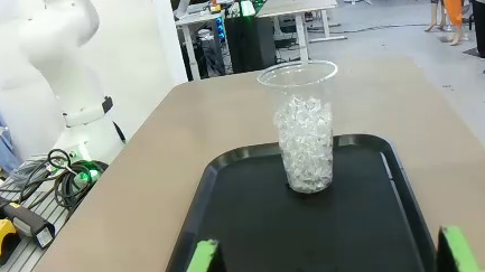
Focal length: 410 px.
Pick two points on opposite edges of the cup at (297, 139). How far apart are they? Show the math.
Actual size ≈ 15.0 cm
Opposite edges: (297, 63), (297, 191)
Apparent size = 191 − 63 = 128 px
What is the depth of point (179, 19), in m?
2.988
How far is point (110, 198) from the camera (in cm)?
54.2
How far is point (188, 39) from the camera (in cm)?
308.3
